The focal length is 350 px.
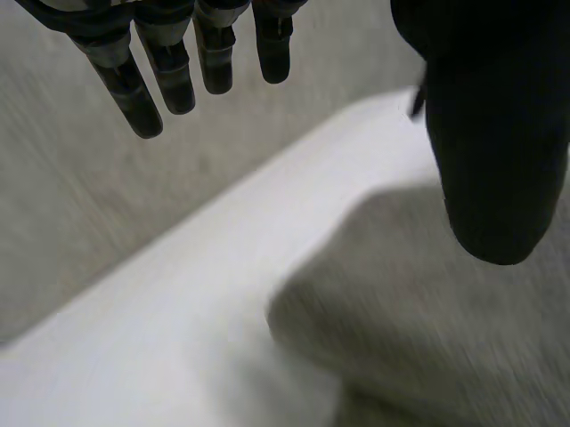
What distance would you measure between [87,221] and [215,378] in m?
0.427

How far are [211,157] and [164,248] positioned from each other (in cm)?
21.2

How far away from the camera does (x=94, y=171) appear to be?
1.898 ft

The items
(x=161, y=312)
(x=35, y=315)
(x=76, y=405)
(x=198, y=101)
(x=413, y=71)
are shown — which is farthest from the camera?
(x=413, y=71)

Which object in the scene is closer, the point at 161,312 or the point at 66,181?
the point at 161,312

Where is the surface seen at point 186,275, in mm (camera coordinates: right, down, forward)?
(-129, 77, 454)

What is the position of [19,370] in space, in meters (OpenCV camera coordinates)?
(-0.340, 0.196, 0.441)

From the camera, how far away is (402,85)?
1.010m

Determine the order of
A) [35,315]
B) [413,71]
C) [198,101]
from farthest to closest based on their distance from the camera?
[413,71] → [198,101] → [35,315]

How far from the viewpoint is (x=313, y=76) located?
0.822 m

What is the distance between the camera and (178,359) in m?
0.315

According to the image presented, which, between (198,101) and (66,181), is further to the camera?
(198,101)

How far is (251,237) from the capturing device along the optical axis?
46.6 centimetres

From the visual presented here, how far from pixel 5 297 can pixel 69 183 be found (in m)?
0.195

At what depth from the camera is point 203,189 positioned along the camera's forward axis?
27.28 inches

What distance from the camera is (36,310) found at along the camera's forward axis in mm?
550

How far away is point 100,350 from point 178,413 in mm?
180

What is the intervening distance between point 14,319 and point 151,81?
17.50 inches

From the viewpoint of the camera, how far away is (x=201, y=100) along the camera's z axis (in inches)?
26.47

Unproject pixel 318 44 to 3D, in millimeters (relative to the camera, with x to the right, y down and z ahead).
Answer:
(77, -408, 821)

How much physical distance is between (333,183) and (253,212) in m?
0.133

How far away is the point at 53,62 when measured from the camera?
530mm

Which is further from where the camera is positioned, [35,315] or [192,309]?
[35,315]
